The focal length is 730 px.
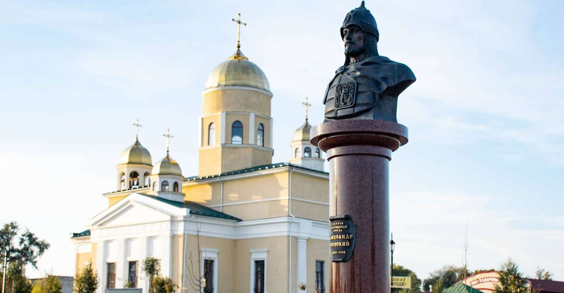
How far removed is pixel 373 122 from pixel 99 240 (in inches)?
1334

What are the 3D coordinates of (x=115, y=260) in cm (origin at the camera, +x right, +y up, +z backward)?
(-923, -635, -4059)

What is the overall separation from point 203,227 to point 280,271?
4.62 metres

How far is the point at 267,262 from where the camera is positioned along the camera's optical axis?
3788 centimetres

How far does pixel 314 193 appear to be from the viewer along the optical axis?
128 ft

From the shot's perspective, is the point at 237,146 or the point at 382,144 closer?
the point at 382,144

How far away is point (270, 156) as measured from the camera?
4334 cm

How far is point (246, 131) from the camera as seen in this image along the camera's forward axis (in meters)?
42.5

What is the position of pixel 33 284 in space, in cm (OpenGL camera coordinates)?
(-1755, -979, -5178)

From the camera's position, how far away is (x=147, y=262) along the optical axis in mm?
37031

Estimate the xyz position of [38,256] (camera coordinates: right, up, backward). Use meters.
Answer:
(-22.61, -10.21, -68.06)

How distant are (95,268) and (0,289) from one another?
10327 millimetres

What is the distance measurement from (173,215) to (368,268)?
2830cm

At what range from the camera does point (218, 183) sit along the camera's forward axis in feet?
135

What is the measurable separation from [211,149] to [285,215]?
7.61 m

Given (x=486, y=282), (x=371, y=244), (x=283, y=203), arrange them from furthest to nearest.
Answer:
(x=486, y=282)
(x=283, y=203)
(x=371, y=244)

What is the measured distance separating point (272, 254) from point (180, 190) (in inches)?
293

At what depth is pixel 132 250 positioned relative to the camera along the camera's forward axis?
3975 cm

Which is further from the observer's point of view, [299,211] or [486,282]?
[486,282]

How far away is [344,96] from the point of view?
1091 cm

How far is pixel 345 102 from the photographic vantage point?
10.9 m

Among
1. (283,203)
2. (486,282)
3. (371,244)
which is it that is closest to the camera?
(371,244)

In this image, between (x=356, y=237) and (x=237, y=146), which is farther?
(x=237, y=146)
